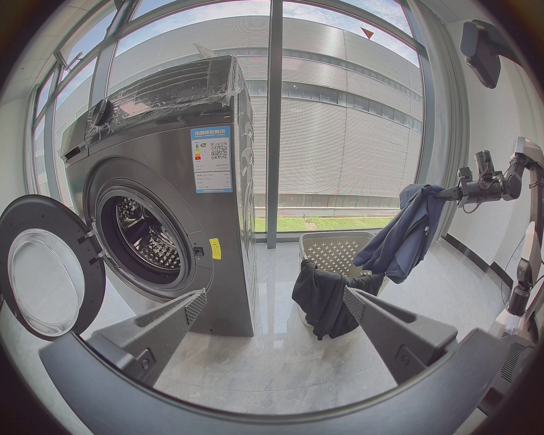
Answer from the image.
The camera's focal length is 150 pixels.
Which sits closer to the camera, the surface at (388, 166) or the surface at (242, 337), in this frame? surface at (242, 337)
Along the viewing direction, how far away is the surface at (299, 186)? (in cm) 107
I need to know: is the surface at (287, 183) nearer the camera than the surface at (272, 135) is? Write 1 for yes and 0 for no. 0
